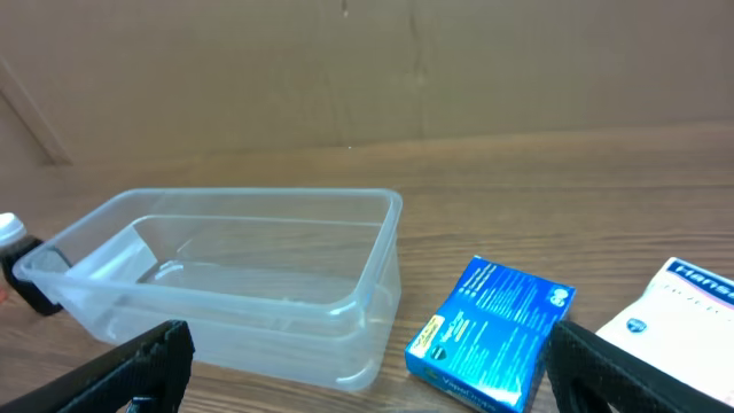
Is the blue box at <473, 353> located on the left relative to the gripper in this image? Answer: no
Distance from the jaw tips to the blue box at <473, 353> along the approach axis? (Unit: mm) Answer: 111
